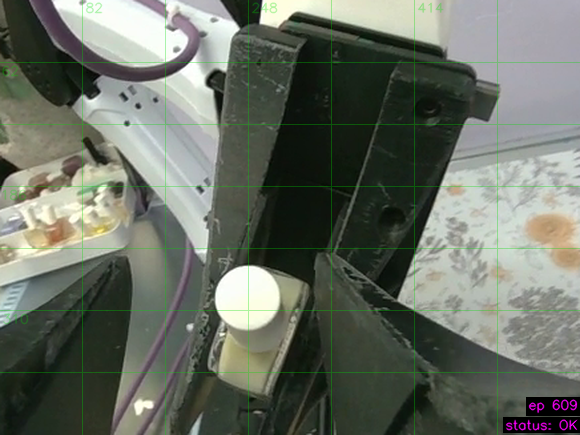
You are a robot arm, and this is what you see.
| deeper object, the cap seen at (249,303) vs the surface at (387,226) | the surface at (387,226) |
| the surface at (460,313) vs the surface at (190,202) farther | the surface at (460,313) |
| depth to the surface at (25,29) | 16 inches |
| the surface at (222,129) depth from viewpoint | 7 inches |
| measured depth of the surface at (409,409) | 3 inches |
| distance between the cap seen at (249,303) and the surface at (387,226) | 2 inches |
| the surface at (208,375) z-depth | 7 inches |
